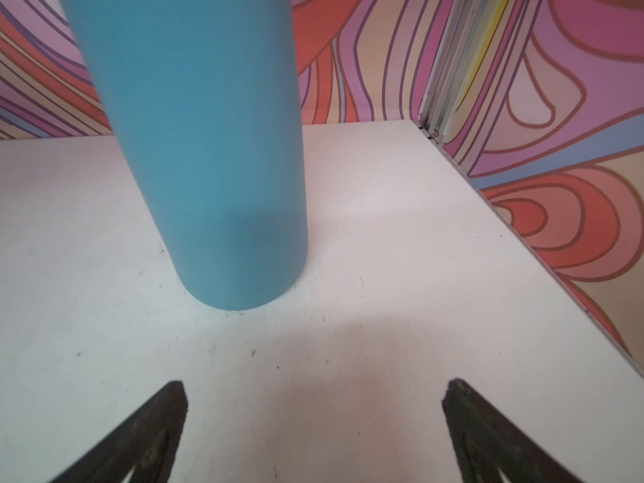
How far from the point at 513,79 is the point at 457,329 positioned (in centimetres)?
29.3

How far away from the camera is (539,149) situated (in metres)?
0.296

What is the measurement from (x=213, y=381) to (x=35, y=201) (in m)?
0.250

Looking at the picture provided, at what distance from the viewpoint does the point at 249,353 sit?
0.565ft

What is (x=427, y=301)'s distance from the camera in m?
0.206

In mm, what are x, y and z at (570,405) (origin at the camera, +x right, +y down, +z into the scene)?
(150, 92, 167)

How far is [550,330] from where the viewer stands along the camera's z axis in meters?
0.198

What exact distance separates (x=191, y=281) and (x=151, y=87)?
0.368ft

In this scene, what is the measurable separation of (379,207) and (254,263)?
0.158m

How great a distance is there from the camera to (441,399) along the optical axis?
164mm

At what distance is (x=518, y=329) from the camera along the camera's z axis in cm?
19.7

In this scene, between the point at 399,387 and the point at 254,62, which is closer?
the point at 254,62

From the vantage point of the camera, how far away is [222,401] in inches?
6.09

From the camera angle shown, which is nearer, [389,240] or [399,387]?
[399,387]

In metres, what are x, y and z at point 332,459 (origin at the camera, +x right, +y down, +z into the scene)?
(0.005, 0.106, 0.141)

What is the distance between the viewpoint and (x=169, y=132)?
0.102 metres

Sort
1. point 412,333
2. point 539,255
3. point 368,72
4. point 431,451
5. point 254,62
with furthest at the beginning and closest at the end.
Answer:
point 368,72 → point 539,255 → point 412,333 → point 431,451 → point 254,62

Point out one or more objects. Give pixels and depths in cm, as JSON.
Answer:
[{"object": "blue vase", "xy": [204, 147], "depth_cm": 10.6}]
